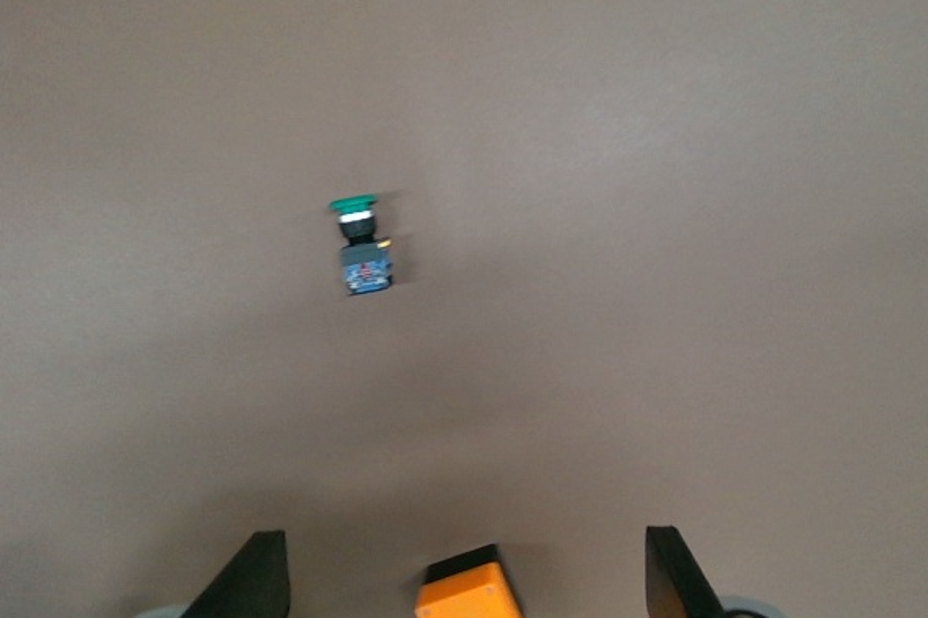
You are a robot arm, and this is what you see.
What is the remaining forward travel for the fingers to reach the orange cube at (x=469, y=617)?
Approximately 32.2 cm
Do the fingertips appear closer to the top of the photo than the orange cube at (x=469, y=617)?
Yes
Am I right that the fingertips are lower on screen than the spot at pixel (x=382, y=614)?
No
